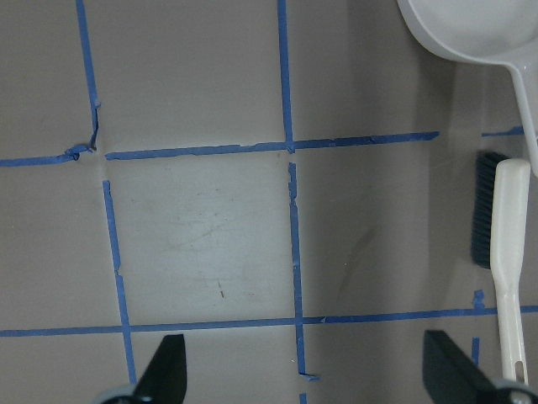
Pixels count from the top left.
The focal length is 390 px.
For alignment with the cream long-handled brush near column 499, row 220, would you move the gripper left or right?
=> Right.
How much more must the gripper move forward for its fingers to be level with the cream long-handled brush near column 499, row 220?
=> 29.1 centimetres.
